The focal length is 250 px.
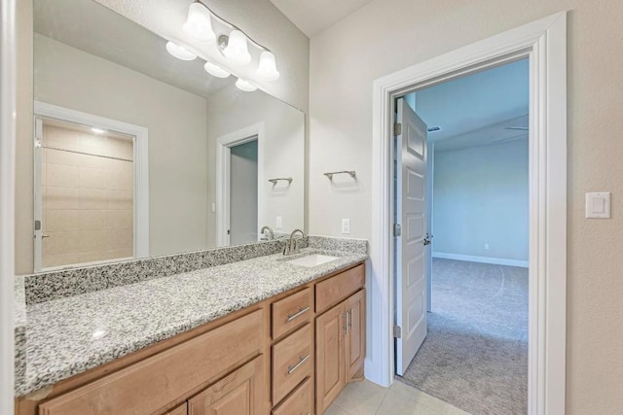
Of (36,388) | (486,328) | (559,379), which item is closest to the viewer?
(36,388)

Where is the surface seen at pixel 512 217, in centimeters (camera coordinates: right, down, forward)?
(416, 20, 514)

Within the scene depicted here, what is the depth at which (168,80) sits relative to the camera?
131 cm

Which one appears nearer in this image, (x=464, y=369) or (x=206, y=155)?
(x=206, y=155)

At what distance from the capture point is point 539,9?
1189 millimetres

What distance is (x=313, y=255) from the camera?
1.83m

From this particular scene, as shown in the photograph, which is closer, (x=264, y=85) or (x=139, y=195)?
(x=139, y=195)

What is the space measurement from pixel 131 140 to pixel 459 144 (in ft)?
19.3

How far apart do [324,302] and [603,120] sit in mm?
1497

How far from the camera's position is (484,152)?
543 centimetres

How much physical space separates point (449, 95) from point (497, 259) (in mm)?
4036

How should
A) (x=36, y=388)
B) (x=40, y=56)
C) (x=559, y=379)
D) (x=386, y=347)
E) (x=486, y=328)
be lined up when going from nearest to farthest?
(x=36, y=388)
(x=40, y=56)
(x=559, y=379)
(x=386, y=347)
(x=486, y=328)

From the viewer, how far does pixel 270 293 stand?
102 centimetres

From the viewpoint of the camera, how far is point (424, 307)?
225 cm

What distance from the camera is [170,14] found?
4.02ft

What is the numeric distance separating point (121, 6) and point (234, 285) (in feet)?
4.30

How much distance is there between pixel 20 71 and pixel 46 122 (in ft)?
0.56

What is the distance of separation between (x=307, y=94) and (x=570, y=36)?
5.11 ft

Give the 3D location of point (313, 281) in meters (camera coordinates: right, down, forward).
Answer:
(0.01, 0.38, 1.28)

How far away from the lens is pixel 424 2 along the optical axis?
1523 mm

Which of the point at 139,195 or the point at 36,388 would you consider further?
the point at 139,195

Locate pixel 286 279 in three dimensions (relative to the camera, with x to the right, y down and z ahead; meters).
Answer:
(-0.12, 0.34, 1.18)

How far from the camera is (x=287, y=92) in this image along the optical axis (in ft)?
6.30
